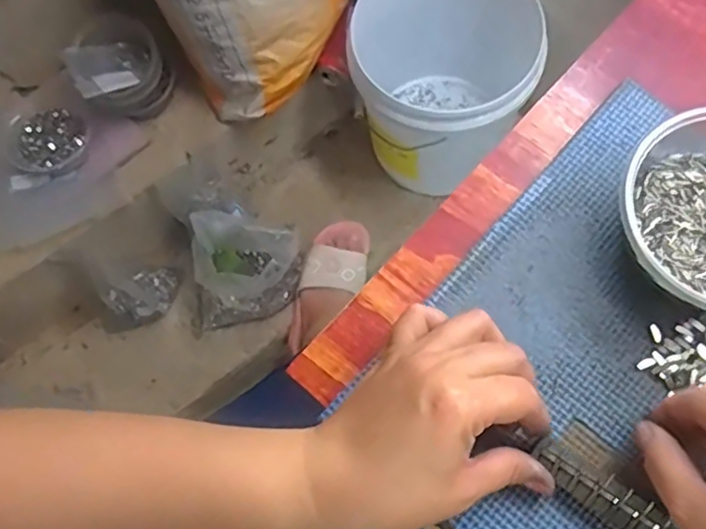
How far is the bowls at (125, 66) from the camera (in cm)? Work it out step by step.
Edges: (90, 22), (154, 118)
True span: about 16.3 cm
Apparent span = sqrt((154 - 90)^2 + (118 - 22)^2) = 115 px
Focal length: about 630 px
Distance = focal length * true span / apparent span = 630 * 16.3 / 115 = 89.3 cm
